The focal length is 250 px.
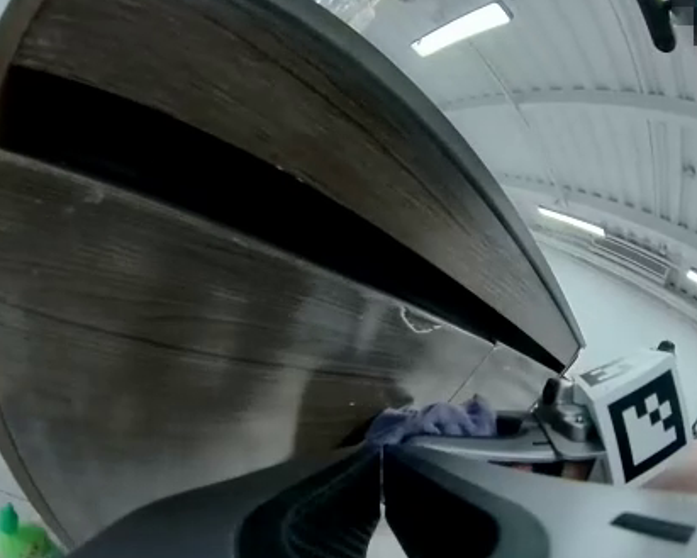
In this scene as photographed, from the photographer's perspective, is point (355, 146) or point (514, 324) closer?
point (355, 146)

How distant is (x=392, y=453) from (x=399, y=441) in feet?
0.279

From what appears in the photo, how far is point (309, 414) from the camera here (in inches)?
6.51

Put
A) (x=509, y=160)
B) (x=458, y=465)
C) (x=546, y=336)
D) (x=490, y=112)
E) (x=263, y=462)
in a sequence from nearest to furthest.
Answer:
(x=458, y=465) < (x=263, y=462) < (x=546, y=336) < (x=490, y=112) < (x=509, y=160)

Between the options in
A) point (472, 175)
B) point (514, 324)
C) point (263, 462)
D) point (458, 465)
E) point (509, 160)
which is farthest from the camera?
point (509, 160)

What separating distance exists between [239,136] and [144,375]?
0.117 meters

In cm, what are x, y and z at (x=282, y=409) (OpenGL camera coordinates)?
(-4.5, -8.4, -15.3)

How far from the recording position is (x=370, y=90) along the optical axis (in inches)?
3.87

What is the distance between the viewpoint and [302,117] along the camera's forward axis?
9.4cm

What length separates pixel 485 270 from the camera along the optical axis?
0.171 metres

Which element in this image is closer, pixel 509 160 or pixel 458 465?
pixel 458 465

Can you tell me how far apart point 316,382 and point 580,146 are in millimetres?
3684

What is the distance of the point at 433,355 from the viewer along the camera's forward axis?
0.636ft

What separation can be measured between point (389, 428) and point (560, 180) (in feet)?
14.499

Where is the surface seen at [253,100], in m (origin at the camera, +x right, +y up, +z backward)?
(-0.035, 0.065, -0.085)

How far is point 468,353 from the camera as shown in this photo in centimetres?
21.8

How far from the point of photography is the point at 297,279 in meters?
0.122

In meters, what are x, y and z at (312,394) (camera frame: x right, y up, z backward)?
(-0.025, -0.075, -0.158)

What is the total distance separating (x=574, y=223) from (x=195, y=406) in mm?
4575

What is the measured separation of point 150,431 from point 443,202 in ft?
0.708

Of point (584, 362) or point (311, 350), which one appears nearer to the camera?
point (311, 350)

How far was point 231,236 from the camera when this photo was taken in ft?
0.336

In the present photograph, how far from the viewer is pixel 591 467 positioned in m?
0.085
